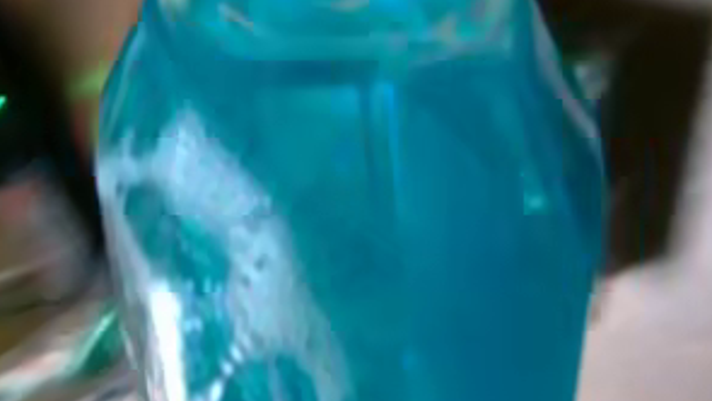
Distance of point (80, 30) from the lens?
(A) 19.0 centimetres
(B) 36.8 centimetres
B
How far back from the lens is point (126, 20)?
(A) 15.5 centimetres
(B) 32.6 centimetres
B
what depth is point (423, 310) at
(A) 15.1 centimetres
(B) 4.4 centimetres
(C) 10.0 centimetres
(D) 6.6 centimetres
D
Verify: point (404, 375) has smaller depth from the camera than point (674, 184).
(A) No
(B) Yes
B
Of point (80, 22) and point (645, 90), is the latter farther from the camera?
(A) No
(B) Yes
A
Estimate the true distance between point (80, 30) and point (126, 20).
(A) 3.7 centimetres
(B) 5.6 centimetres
B
